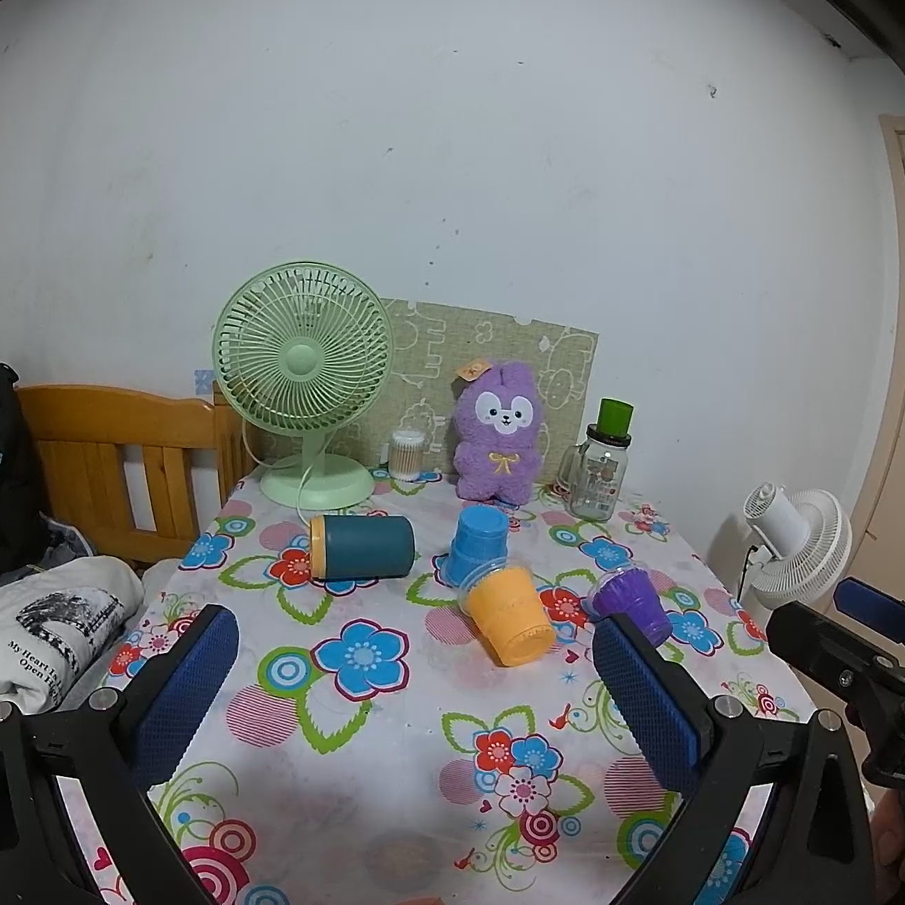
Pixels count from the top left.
How wide should I open the fingers to get around the blue cup at column 477, row 545?
Options: 3.1 cm | 6.0 cm
Answer: 6.0 cm
ok so the blue cup at column 477, row 545 and the orange cup at column 510, row 615, which one is further away from the camera in this shot
Options: the orange cup | the blue cup
Answer: the blue cup
Tell me which of the green lid and the flowered tablecloth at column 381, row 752 is more distant from the lens.
Options: the green lid | the flowered tablecloth
Answer: the green lid
Estimate how far from the lens the cotton swab jar is.
Options: 68.6 cm | 97.6 cm
Answer: 68.6 cm
Who's closer to the camera, the green desk fan or the purple plush toy?
Options: the green desk fan | the purple plush toy
Answer: the green desk fan
